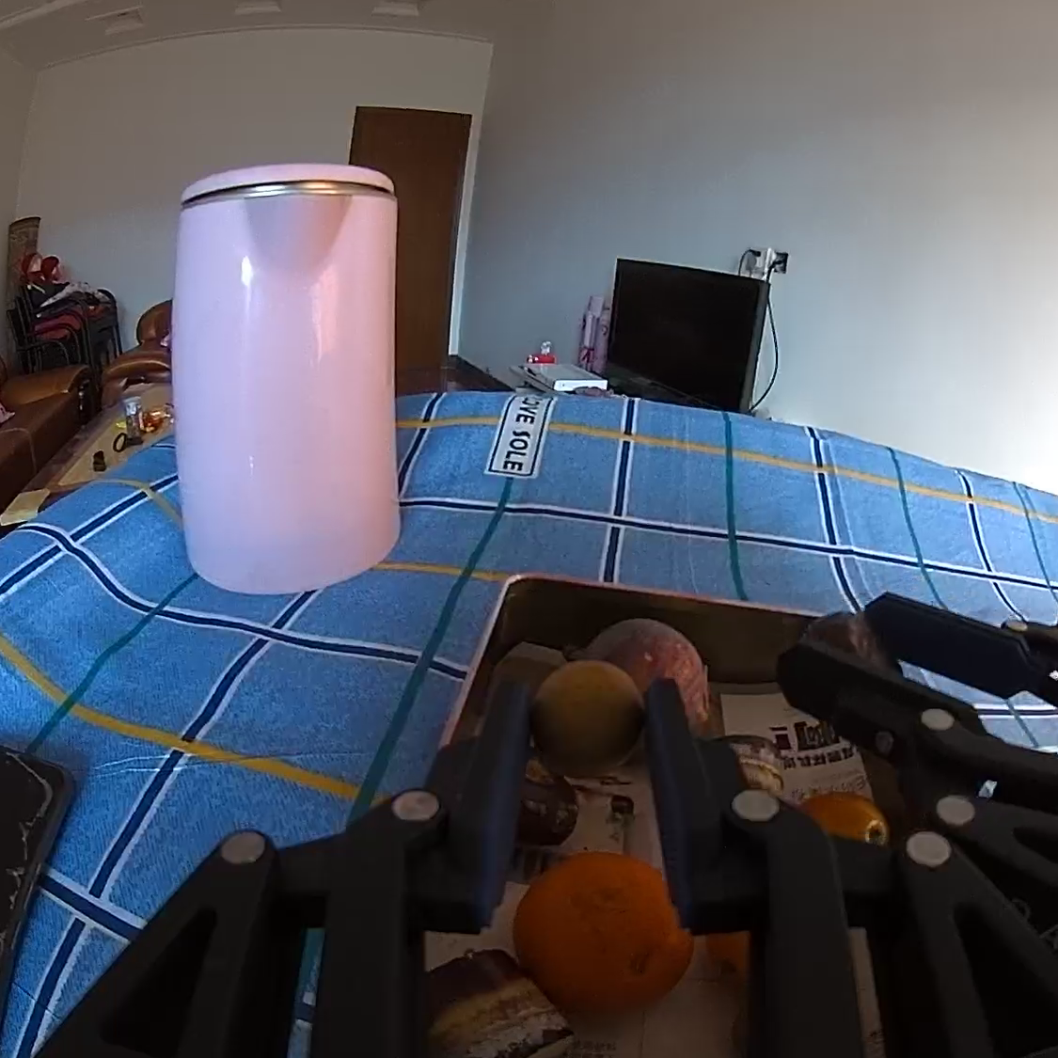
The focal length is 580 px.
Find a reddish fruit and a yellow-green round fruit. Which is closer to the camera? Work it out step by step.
Reddish fruit: pixel (658, 653), depth ~ 19.6 cm
Yellow-green round fruit: pixel (589, 713), depth ~ 11.7 cm
Compare the depths: 11.7 < 19.6
Closer to the camera: yellow-green round fruit
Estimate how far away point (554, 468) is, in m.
0.404
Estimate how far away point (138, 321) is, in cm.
262.9
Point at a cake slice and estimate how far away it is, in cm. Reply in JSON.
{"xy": [495, 1028], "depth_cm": 9.0}
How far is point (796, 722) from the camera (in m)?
0.227
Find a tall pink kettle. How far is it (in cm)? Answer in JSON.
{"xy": [286, 379], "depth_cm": 23.5}
